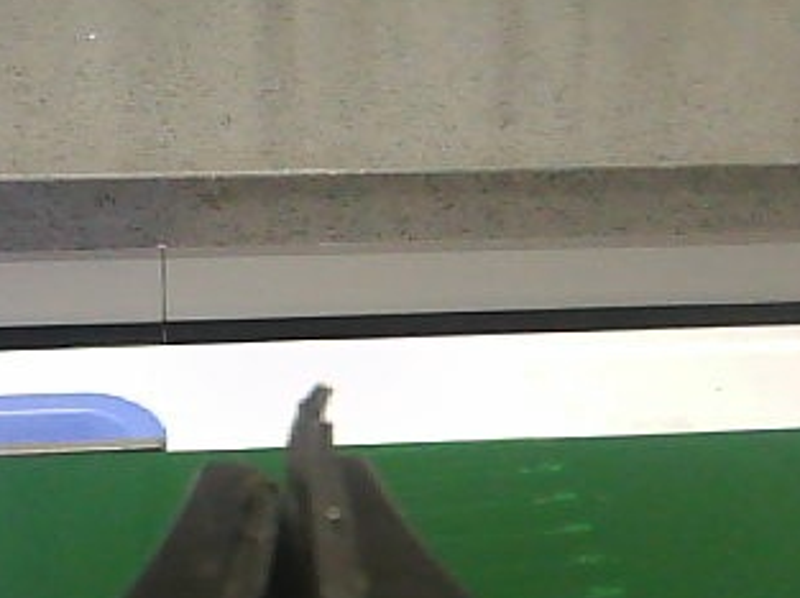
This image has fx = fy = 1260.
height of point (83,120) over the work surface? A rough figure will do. 0cm
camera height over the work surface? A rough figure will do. 25cm
